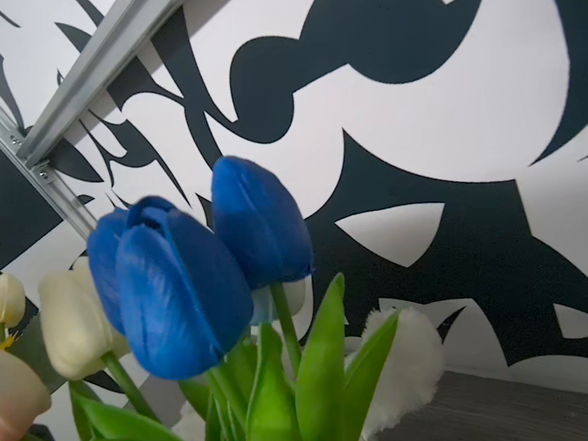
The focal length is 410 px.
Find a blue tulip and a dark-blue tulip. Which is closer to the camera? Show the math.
Blue tulip: at (180, 298), depth ~ 10.1 cm
Dark-blue tulip: at (258, 222), depth ~ 12.8 cm
Comparison: 10.1 < 12.8
Closer to the camera: blue tulip
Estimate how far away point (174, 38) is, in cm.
37.1
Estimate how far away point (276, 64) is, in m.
0.332
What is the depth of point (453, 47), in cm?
25.4
